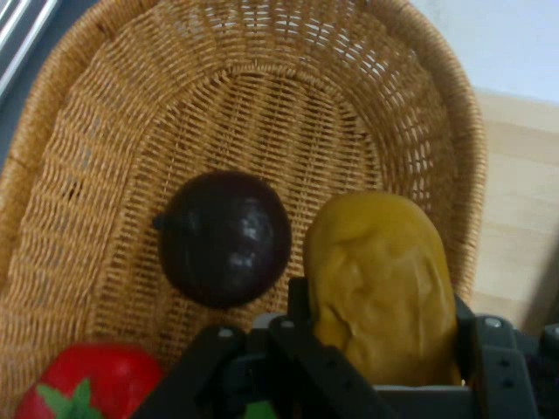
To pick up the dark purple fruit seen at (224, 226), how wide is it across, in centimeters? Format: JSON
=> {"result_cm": 7.6}
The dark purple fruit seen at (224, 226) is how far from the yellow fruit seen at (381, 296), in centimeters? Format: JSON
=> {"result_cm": 15.0}
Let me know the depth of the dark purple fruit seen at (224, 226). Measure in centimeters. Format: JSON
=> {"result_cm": 28.5}
